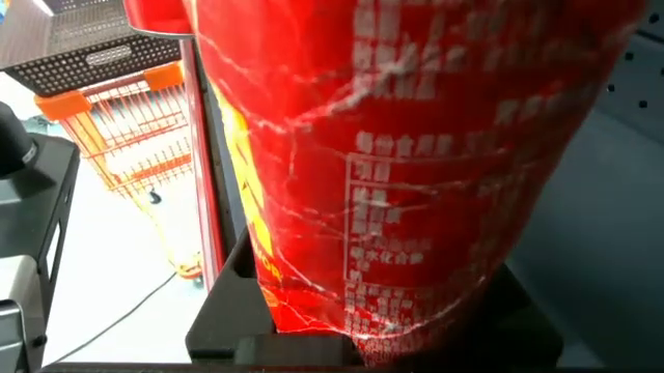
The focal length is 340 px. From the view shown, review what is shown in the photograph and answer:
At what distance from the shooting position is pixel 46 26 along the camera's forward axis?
0.832m

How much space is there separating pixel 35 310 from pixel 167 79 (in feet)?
1.665

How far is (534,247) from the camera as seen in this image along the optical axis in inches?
7.88

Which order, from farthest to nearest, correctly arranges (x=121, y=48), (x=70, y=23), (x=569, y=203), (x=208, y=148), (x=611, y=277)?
(x=70, y=23) > (x=121, y=48) > (x=208, y=148) > (x=569, y=203) > (x=611, y=277)

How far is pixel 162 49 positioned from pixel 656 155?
0.729 metres

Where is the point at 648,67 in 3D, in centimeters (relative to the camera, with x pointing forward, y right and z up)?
(22.9, 21.8, 8.3)

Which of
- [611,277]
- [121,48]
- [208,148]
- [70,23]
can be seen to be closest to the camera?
[611,277]

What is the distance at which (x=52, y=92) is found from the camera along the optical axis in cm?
61.5

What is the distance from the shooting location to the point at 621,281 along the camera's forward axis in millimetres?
181

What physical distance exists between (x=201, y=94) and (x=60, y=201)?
227 mm

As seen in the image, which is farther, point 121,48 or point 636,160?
point 121,48

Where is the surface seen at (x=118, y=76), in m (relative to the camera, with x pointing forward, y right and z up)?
(0.643, -0.402, 0.216)

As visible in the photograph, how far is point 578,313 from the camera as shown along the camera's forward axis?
0.562 feet

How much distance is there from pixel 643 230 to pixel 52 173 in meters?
0.568

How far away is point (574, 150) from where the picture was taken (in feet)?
0.848

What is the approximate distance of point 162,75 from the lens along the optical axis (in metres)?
0.680

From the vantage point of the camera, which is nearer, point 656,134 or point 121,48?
point 656,134

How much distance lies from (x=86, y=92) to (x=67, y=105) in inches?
1.68

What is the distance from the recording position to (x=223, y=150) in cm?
27.4

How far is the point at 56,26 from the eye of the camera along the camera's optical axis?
0.861 m

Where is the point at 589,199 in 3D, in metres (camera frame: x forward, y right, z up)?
(0.223, 0.173, -0.007)

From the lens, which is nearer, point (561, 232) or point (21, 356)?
point (561, 232)

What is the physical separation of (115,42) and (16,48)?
215 mm
